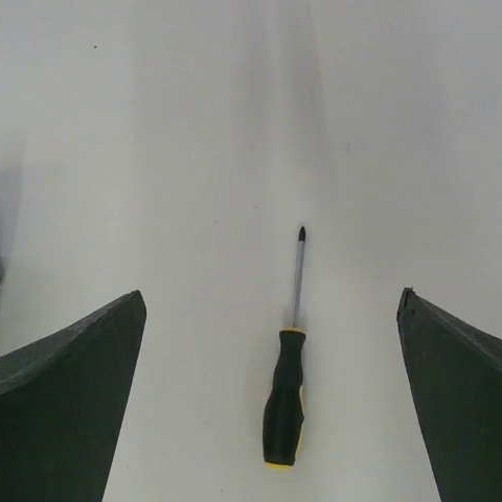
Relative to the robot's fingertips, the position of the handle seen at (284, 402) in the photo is lower.
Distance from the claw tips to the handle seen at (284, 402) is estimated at 14.4 centimeters.
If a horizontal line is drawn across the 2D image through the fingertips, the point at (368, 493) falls below it.
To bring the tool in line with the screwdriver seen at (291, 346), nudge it right.
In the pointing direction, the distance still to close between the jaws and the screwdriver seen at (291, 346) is 5.2 centimeters.
